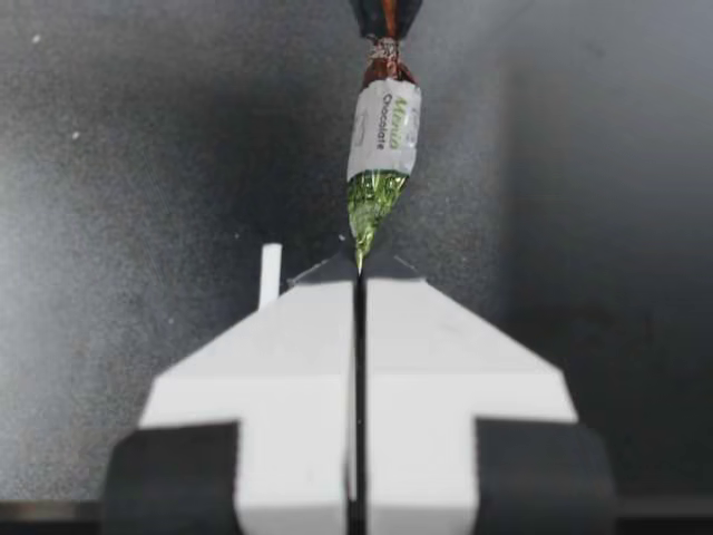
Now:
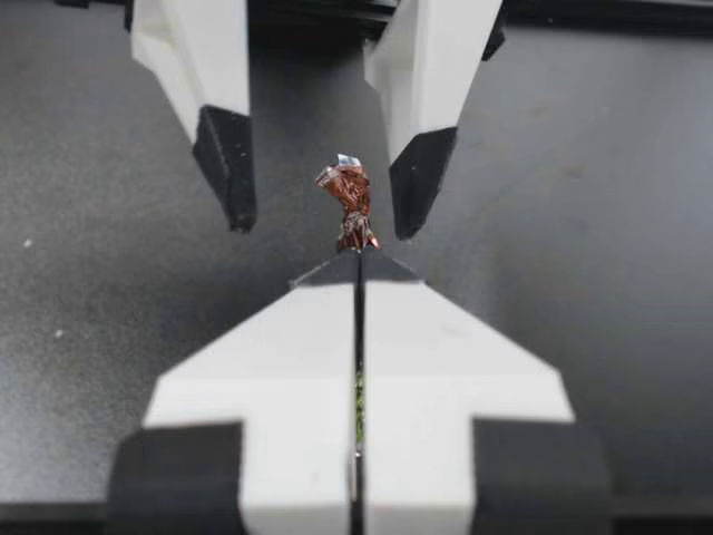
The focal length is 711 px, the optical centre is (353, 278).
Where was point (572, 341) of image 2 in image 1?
[573, 169]
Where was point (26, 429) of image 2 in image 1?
[52, 228]
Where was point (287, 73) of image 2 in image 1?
out of view
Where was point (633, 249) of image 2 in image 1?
[646, 77]
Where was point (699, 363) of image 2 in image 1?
[689, 197]
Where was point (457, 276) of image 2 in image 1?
[470, 97]
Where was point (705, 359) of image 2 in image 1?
[696, 194]
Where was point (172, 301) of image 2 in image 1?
[186, 108]
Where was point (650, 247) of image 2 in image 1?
[663, 77]
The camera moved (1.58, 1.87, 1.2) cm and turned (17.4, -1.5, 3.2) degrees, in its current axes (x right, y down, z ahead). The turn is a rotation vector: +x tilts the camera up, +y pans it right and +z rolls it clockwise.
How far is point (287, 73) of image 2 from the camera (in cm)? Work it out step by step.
Same point in image 1: out of view, so can't triangulate
Depth by eye: about 46.9 cm
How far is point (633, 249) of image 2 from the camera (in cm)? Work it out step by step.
Same point in image 1: (646, 77)
Lens distortion: small
Without the rotation = (646, 77) rotated by (-17.4, 1.5, -3.2) degrees = (650, 281)
Parallax in y = 281 - 249 = 32 px
Pixels from centre = 281 - 278 = 3 px
Depth = (focal length * move down - pixels from centre * move ahead) / parallax = (711 * 1.87 - 3 * 1.2) / 32 = (1329.57 - 3.6) / 32 = 1325.97 / 32 = 41.4 cm
